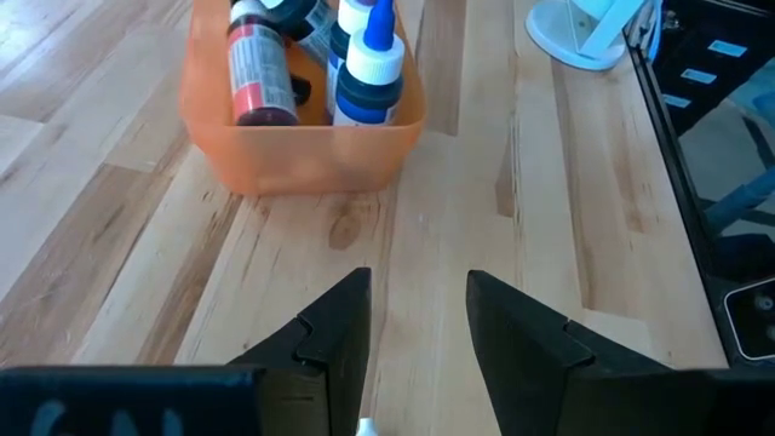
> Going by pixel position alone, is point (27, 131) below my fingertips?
No.
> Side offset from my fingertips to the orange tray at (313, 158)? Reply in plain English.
Measured left/right from the fingertips, the orange tray sits 2.1 inches to the left.
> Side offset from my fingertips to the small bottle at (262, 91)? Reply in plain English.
Measured left/right from the fingertips, the small bottle at (262, 91) sits 3.2 inches to the left.
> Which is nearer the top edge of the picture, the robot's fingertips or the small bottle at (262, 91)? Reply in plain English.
The small bottle at (262, 91) is nearer the top of the picture than the robot's fingertips.
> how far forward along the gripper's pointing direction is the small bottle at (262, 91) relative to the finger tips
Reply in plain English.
The fingertips would draw level with the small bottle at (262, 91) after a forward move of 5.1 inches.
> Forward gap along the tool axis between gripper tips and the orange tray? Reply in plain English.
The approach-axis offset between the TCP and the orange tray is 4.5 inches.
